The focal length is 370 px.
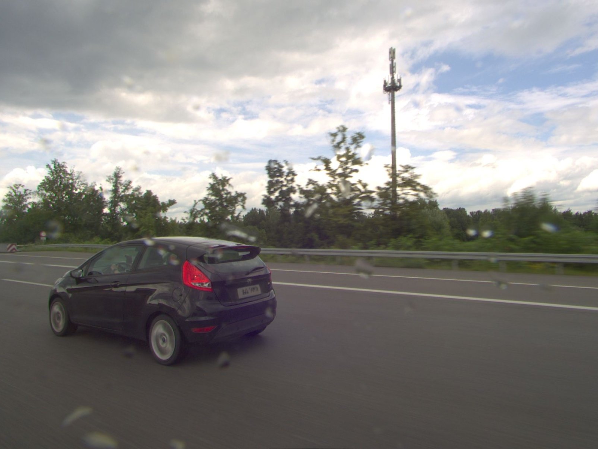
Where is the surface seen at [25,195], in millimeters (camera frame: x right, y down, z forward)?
(-52306, -5376, 72225)

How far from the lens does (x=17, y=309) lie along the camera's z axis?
765 centimetres

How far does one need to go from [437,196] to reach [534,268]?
12.1 m

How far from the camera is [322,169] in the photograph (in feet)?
92.9

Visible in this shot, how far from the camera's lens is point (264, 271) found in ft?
12.5

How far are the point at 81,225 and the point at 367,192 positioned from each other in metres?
55.2

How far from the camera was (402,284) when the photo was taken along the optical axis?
1101 cm

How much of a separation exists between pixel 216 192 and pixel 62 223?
37865mm

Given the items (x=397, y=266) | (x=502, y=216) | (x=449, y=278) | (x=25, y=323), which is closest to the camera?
(x=25, y=323)

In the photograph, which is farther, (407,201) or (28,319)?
(407,201)

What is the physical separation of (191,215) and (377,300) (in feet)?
123

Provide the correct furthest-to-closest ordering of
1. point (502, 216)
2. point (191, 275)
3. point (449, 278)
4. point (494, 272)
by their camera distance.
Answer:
point (502, 216) → point (494, 272) → point (449, 278) → point (191, 275)

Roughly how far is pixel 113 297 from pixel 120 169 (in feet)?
196

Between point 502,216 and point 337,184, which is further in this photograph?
point 337,184

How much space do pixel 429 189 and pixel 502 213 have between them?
7.54 m

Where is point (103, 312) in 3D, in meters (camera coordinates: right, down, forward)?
(-2.60, 1.12, 4.95)

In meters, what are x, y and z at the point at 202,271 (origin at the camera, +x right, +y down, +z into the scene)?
(-1.10, 0.51, 4.23)

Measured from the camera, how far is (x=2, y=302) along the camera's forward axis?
27.8 ft

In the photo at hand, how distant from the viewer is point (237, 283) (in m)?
3.62

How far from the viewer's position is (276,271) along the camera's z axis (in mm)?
3789

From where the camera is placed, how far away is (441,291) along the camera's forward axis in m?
9.55

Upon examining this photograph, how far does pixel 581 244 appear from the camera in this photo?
53.9 feet

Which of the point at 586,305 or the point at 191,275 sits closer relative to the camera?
the point at 191,275
